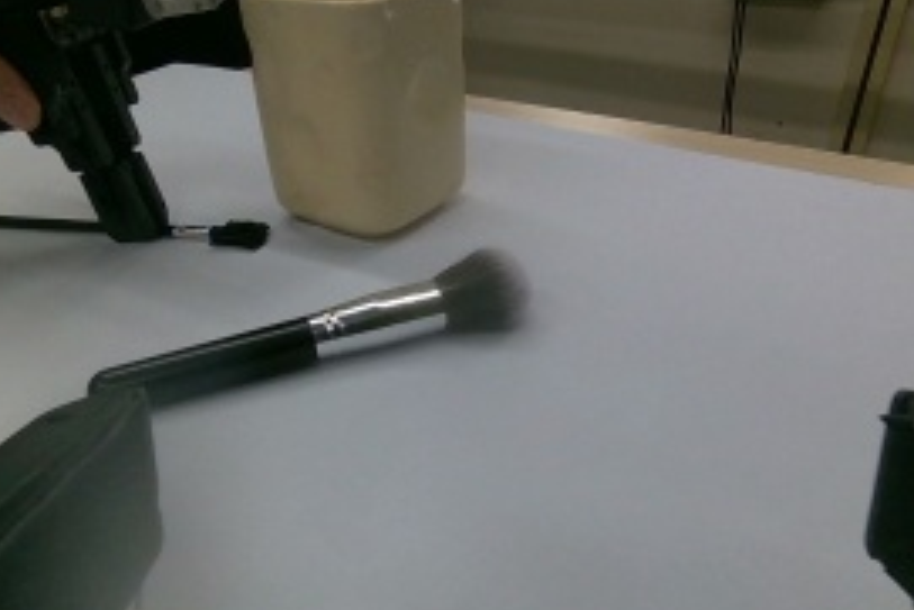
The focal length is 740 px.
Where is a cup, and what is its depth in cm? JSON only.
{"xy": [352, 28], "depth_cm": 29.7}
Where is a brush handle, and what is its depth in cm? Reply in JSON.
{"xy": [268, 352], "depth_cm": 26.4}
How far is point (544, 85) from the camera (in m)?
1.63
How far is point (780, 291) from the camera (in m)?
0.30
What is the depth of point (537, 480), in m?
0.22
